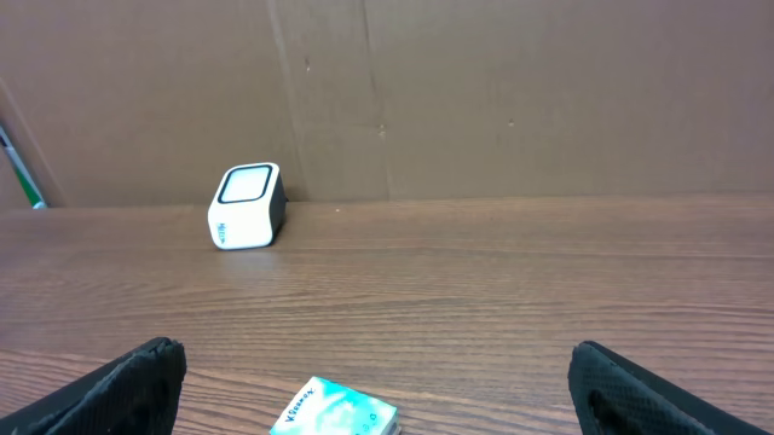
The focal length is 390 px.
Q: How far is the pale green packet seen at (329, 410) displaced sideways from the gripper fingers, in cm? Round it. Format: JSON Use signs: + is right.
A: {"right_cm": -4}
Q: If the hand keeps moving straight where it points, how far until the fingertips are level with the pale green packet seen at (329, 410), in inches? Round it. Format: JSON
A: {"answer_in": 4}
